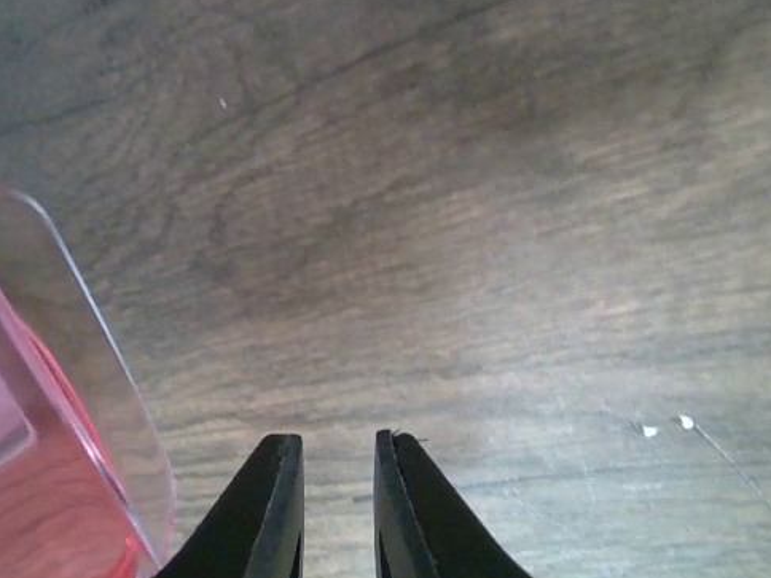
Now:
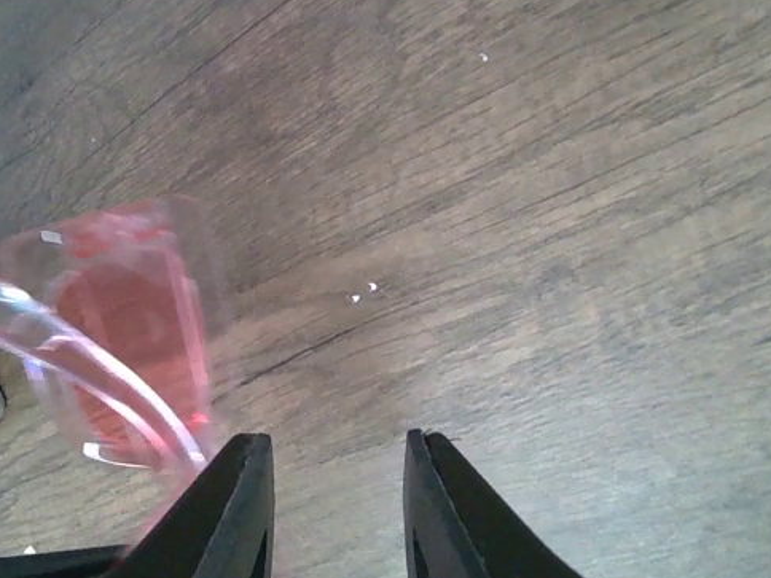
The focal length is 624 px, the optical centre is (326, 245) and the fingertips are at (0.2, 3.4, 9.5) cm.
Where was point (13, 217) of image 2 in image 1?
[73, 191]
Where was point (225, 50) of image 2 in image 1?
[504, 1]
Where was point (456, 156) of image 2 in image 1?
out of view
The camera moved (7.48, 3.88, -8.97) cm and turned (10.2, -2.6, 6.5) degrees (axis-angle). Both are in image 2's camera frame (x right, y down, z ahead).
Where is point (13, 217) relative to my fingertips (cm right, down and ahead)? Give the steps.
Same point in image 1: (73, 191)
Lens distortion: small
Without the rotation = (73, 191) rotated by (-10.2, 2.6, -6.5) degrees = (106, 329)
Disparity in y = 329 - 217 = 112 px
Pixels from centre = 329 - 245 = 84 px
Depth = (focal length * move down - pixels from centre * move ahead) / disparity = (624 * 3.88 - 84 * (-8.97)) / 112 = (2421.12 - (-753.48)) / 112 = 3174.6 / 112 = 28.3 cm
Right of the camera = (x - centre x) * depth / focal length = (13 - 326) * 28.3 / 624 = -14.2 cm
Down from the camera = (y - centre y) * depth / focal length = (217 - 245) * 28.3 / 624 = -1.3 cm
From the fingertips = (right, down, depth) - fingertips = (-14.2, -1.3, 28.3) - (0.2, 3.4, 9.5) = (-14.4, -4.7, 18.8) cm
If I closed now, would that point be between the fingertips? no
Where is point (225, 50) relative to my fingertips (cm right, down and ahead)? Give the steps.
Same point in image 1: (504, 1)
Lens distortion: small
Without the rotation = (504, 1) rotated by (-10.2, 2.6, -6.5) degrees = (503, 101)
Disparity in x = 503 - 225 = 278 px
Pixels from centre = 503 - 326 = 177 px
Depth = (focal length * move right - pixels from centre * move ahead) / disparity = (624 * 7.48 - 177 * (-8.97)) / 278 = (4667.52 - (-1587.69)) / 278 = 6255.21 / 278 = 22.5 cm
Right of the camera = (x - centre x) * depth / focal length = (225 - 326) * 22.5 / 624 = -3.6 cm
Down from the camera = (y - centre y) * depth / focal length = (50 - 245) * 22.5 / 624 = -7.0 cm
From the fingertips = (right, down, depth) - fingertips = (-3.6, -7.0, 22.5) - (0.2, 3.4, 9.5) = (-3.8, -10.4, 13.0) cm
If I closed now, would that point be between the fingertips? no
